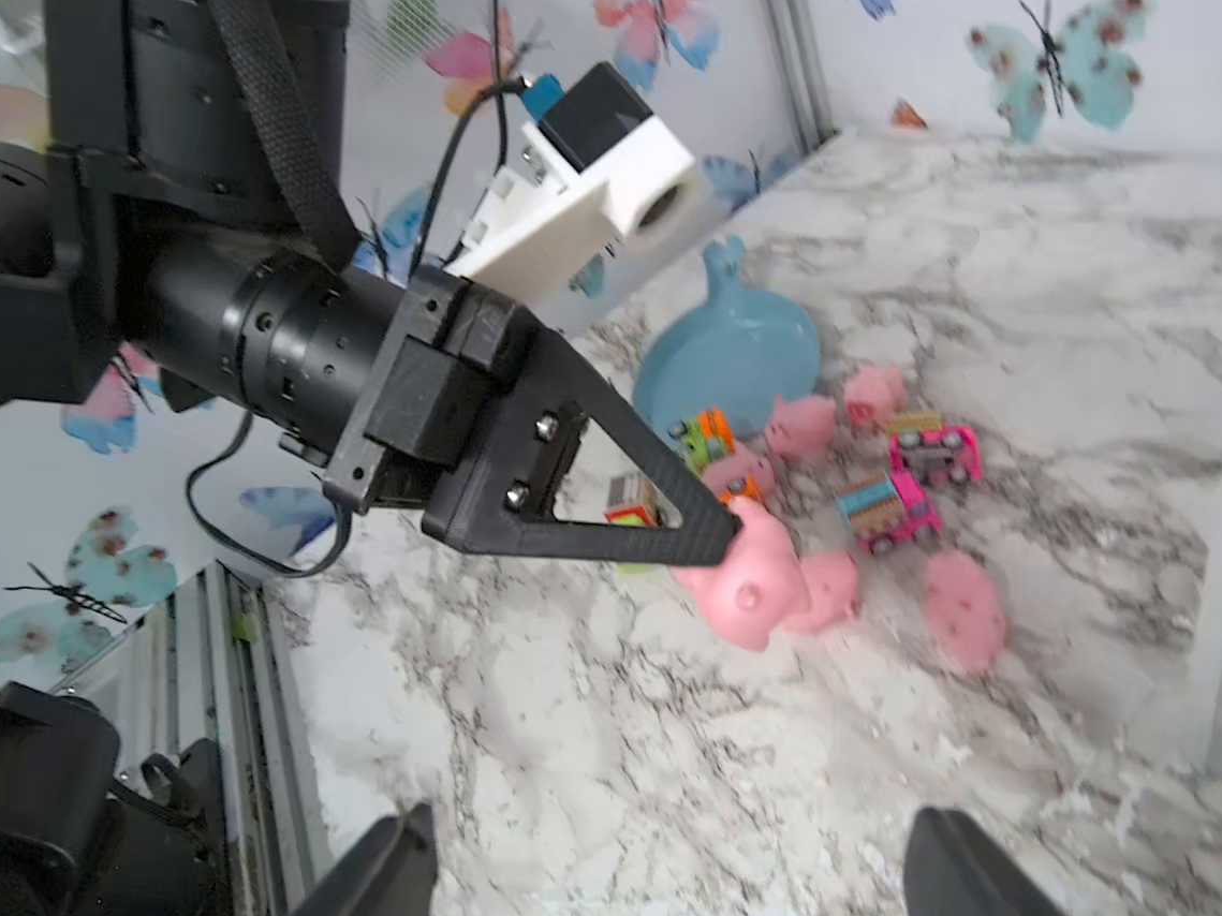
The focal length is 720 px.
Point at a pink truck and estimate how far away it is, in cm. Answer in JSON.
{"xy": [892, 514], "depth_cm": 37.5}
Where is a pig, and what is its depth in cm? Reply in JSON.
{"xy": [962, 603], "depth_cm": 32.4}
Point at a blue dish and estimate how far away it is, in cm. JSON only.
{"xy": [741, 353], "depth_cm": 55.2}
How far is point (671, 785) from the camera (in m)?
0.351
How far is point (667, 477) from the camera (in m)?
0.197
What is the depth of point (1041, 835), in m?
0.280
